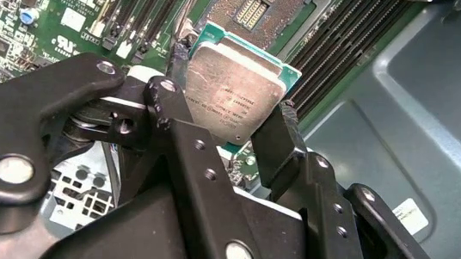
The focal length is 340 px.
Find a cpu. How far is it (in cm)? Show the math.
Pixel: (232, 100)
Endpoints: (187, 63), (270, 112)
Span in the image = sqrt((270 - 187)**2 + (112 - 63)**2) = 96 px
Real span ~ 4.2 cm
Depth = focal length * real span / span in the image = 340 * 4.2 / 96 = 14.9 cm
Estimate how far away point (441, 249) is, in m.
0.140
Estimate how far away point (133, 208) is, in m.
0.070
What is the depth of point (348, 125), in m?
0.229
